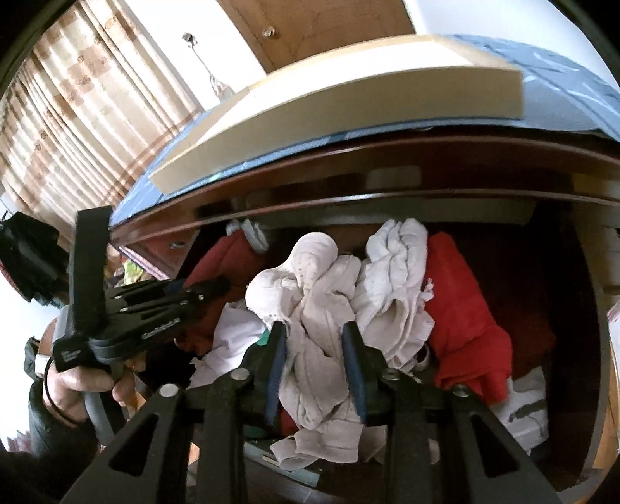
Point column 493, row 195 is how far from the camera? [inches]
4 inches
What depth does the camera see point column 173, row 180 at? [inches]
6 inches
Work out how far point column 434, row 155 is from the camera's viewpoint. [inches]
3 inches
